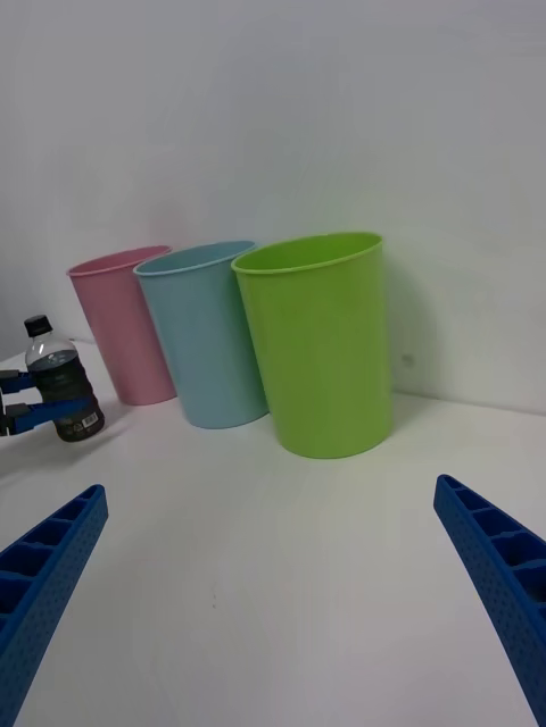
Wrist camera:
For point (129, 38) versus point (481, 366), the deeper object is point (129, 38).
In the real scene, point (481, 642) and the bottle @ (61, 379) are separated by 55 cm, point to point.
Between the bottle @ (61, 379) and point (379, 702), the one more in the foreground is point (379, 702).
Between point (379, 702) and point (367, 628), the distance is 5 cm.
